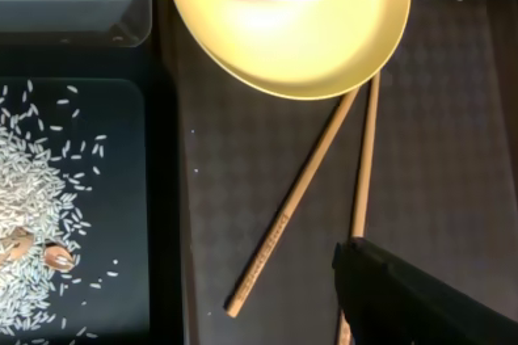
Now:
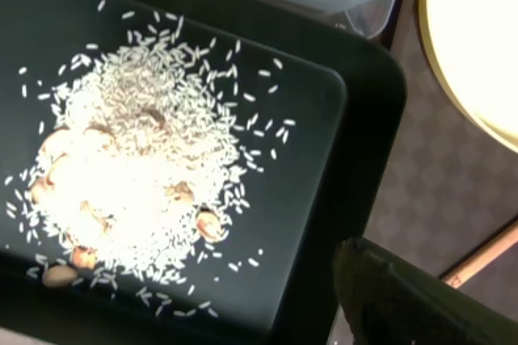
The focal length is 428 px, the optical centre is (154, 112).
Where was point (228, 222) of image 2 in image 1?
[76, 247]
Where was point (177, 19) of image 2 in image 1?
out of view
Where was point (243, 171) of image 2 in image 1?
[73, 196]
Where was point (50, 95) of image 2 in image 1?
out of view
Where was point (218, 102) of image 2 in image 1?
[28, 143]
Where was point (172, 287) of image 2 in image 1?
[45, 329]
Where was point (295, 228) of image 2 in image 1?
[139, 228]
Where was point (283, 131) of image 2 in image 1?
[98, 147]
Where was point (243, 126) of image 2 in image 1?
[59, 156]
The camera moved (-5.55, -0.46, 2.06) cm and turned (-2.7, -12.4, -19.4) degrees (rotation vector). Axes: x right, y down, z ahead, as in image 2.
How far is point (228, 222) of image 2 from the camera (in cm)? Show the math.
Same point in image 1: (76, 247)
Lens distortion: small
Corrected for the turn = (76, 247) rotated by (2.7, 12.4, 19.4) degrees = (133, 205)
Disparity in x = 133 - 228 = -95 px
Pixels from centre = 133 - 154 = -21 px
Depth = (focal length · move right - pixels from centre · move ahead) / disparity = (428 · (-5.55) - (-21) · 2.06) / (-95) = (-2375.4 - (-43.26)) / (-95) = -2332.14 / (-95) = 24.5 cm
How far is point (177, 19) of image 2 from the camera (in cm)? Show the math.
Same point in image 1: out of view, so can't triangulate
Depth by eye ≈ 24.2 cm
